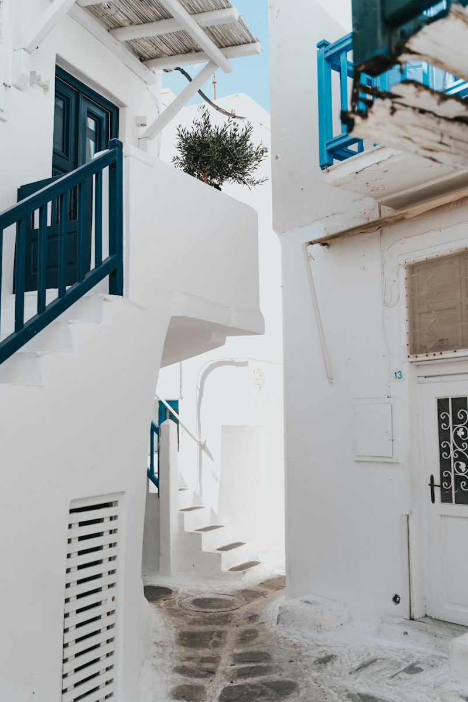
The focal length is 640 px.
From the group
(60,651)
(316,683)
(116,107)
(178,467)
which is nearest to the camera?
(60,651)

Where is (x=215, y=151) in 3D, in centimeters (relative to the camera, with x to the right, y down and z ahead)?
(-20, -215, 703)

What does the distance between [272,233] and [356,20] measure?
42.8 feet

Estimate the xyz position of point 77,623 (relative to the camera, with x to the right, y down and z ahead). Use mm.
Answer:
(-978, 1693, 3924)

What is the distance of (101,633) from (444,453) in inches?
128

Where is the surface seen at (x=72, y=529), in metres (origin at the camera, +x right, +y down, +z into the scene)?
(-1.01, 1.12, 3.98)

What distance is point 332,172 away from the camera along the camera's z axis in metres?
5.58

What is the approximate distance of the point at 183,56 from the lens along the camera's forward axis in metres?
7.20

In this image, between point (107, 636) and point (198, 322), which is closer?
point (107, 636)

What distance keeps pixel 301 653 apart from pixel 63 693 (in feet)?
7.57

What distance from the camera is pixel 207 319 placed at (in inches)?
218

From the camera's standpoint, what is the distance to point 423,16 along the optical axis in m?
1.70

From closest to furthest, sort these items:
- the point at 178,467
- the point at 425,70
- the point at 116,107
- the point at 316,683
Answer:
the point at 316,683 → the point at 425,70 → the point at 116,107 → the point at 178,467

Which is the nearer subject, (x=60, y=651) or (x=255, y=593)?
(x=60, y=651)

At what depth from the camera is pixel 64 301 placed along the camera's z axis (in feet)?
13.5

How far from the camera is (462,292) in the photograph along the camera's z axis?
5.51 meters

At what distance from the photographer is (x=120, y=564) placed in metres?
4.41

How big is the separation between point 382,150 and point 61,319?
283cm

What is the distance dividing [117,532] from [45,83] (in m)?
4.08

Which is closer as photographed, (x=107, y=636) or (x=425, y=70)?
(x=107, y=636)

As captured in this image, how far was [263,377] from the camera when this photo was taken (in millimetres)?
12364

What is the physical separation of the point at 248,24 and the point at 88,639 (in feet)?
18.9

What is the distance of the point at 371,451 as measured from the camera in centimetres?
605
